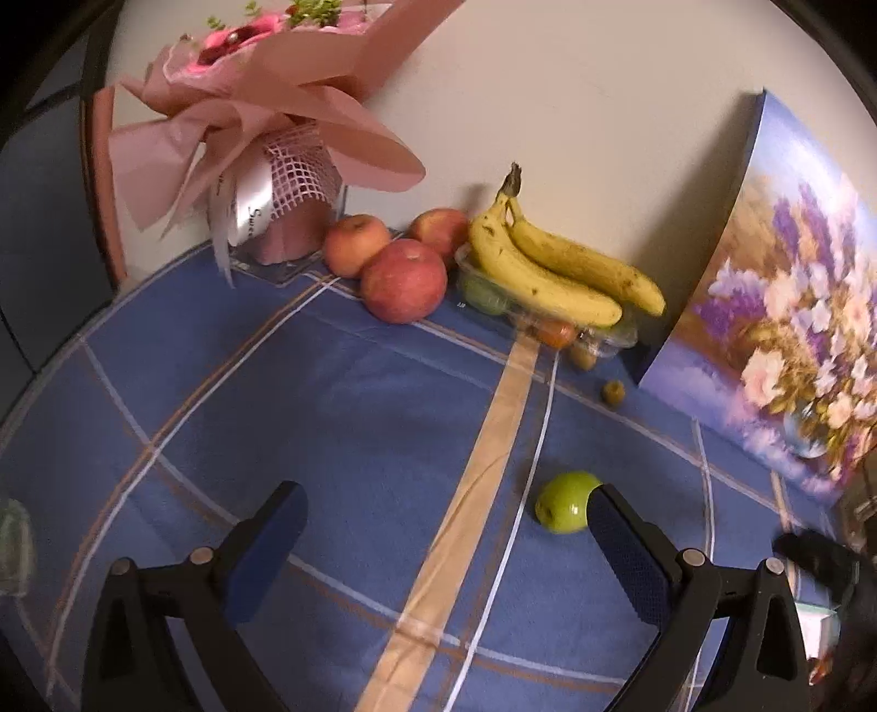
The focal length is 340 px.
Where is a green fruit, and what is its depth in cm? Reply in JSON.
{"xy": [479, 292], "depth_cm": 31.0}
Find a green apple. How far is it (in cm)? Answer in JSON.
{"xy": [562, 503], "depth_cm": 18.9}
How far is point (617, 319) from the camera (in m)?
0.299
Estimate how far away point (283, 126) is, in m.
0.159
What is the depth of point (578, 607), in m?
0.170
